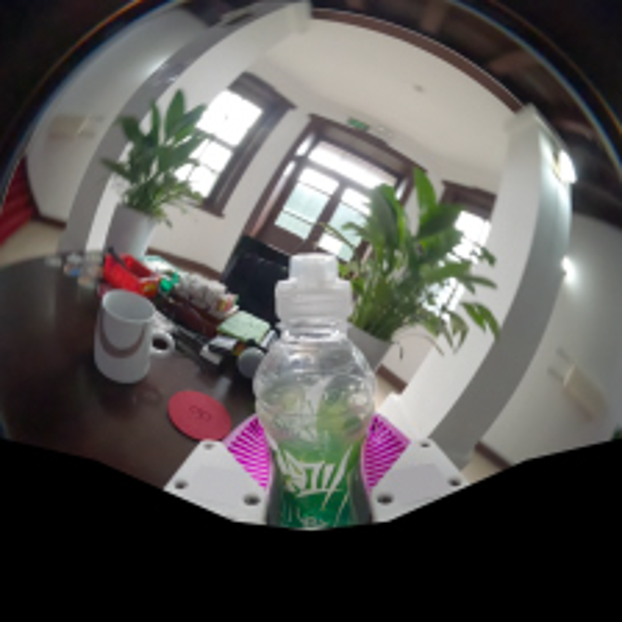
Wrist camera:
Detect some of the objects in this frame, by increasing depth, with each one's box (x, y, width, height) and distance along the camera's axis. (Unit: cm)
- white mug: [94, 289, 81, 94], 20.9 cm
- red round coaster: [169, 392, 61, 50], 26.3 cm
- red plastic bag: [103, 253, 58, 44], 38.5 cm
- green potted plant: [103, 92, 105, 163], 45.9 cm
- green potted plant: [325, 169, 175, 200], 51.9 cm
- window: [178, 75, 114, 142], 261.2 cm
- window: [433, 180, 61, 131], 272.2 cm
- window: [244, 117, 173, 144], 332.4 cm

